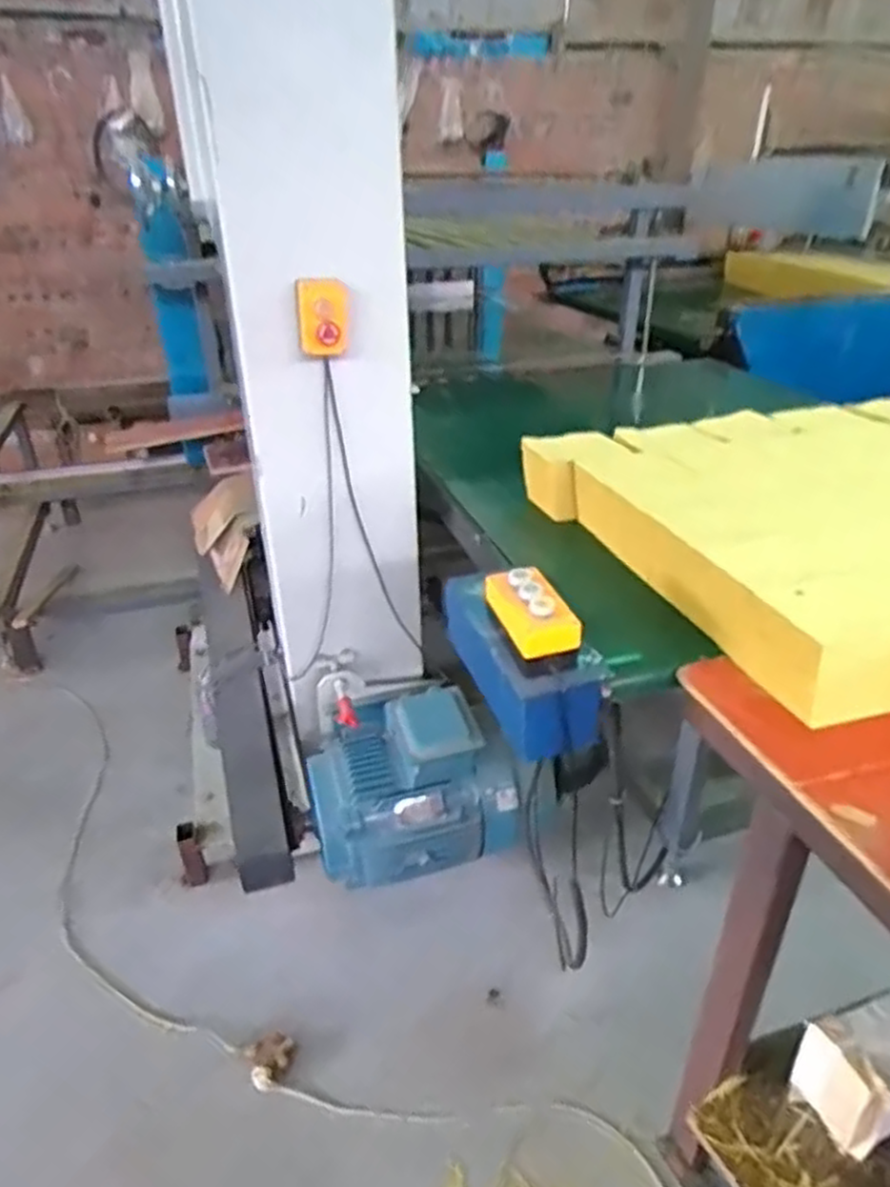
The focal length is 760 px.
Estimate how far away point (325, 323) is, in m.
1.232
